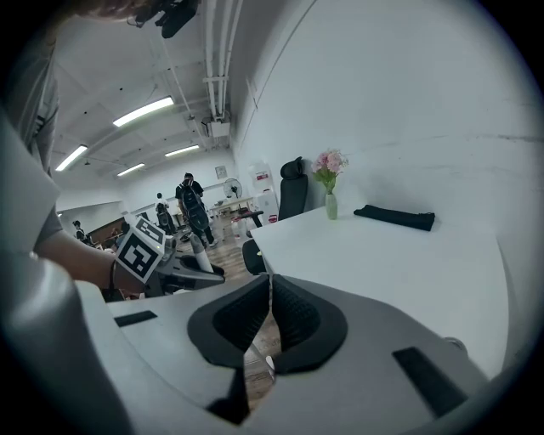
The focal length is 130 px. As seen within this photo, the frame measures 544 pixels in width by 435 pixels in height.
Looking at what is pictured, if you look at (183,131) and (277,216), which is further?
(183,131)

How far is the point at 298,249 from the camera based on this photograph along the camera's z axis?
0.428 metres

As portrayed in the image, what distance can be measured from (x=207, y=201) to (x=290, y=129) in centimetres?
464.2

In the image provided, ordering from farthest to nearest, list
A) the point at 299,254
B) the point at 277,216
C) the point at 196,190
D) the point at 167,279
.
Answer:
the point at 196,190, the point at 277,216, the point at 299,254, the point at 167,279

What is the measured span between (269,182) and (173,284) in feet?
5.923

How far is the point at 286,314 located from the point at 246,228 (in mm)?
2286

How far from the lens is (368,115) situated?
0.425m

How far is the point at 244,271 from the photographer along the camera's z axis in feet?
5.561

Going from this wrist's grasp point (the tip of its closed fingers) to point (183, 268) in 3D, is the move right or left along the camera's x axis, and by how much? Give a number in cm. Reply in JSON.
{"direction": "left", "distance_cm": 15.3}

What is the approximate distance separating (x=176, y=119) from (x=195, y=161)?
6.450ft

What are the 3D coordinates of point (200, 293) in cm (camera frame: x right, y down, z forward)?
(-4.9, 5.3, 7.1)

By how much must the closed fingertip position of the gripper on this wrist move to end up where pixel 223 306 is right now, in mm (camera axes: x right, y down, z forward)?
(-21, -2, -46)

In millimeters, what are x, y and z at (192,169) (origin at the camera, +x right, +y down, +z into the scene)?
(-3211, -1770, 4442)

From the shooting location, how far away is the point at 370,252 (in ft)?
1.024

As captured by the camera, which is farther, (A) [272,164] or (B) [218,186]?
(B) [218,186]

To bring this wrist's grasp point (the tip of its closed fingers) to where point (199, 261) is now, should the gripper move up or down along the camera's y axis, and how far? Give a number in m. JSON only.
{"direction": "down", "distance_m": 0.041}

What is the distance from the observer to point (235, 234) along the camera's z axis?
2288mm

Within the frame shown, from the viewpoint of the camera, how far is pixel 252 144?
2.207 metres

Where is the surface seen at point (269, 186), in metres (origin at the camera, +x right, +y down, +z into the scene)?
(-0.061, -0.416, 1.891)

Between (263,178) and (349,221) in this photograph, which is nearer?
(349,221)

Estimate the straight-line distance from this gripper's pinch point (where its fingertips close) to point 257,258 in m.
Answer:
0.944

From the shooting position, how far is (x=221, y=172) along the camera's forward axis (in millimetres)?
4746

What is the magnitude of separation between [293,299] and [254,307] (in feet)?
0.101

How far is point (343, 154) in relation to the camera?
25.71 inches

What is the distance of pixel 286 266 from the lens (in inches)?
13.90

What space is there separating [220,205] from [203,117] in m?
2.473

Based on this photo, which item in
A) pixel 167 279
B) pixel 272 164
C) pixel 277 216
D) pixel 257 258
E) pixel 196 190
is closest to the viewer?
pixel 167 279
